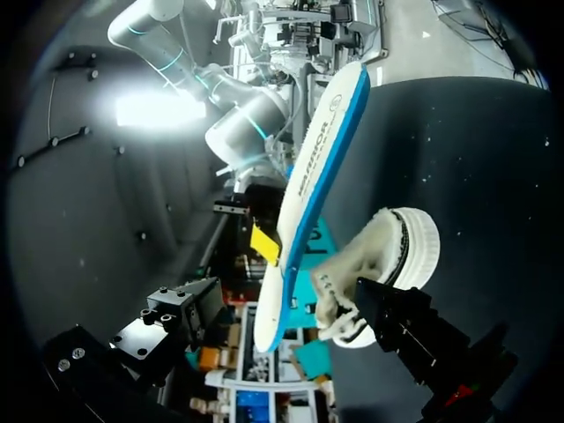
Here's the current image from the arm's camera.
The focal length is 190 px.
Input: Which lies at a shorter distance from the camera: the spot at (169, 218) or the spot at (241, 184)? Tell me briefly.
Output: It looks like the spot at (241, 184) is nearer.
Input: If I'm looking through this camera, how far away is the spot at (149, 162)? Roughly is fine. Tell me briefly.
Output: 2.4 m.
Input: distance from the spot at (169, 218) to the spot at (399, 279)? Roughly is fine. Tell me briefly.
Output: It comes to 3.9 m.
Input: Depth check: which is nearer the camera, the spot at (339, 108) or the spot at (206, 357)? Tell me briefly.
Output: That's the spot at (339, 108).
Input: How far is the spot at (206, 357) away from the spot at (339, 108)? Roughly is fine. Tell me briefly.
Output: They're about 2.7 m apart.
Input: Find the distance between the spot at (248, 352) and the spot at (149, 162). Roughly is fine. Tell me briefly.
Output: ~3.2 m
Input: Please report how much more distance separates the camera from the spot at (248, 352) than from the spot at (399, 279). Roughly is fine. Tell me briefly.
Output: The spot at (248, 352) is 1.6 m farther back.
